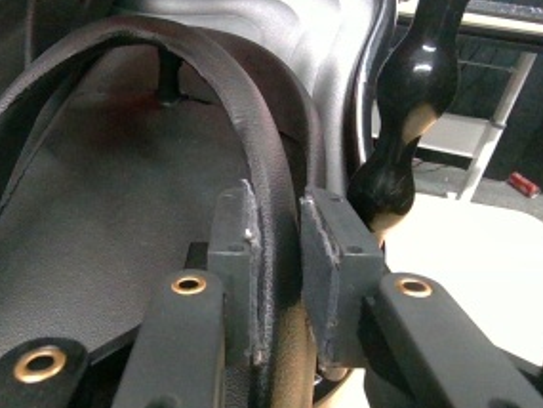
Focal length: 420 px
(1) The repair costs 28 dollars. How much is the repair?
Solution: The repair costs 28 dollars.
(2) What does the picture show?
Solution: A dark gripper closes around a curved black leather-like strap, with a pale surface off to the right.
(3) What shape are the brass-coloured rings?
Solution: Round
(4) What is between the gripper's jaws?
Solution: A black leather-like strap is between the gripper's jaws.
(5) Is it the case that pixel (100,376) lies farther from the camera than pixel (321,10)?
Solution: no
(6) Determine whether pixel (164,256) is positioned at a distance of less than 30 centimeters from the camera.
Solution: yes
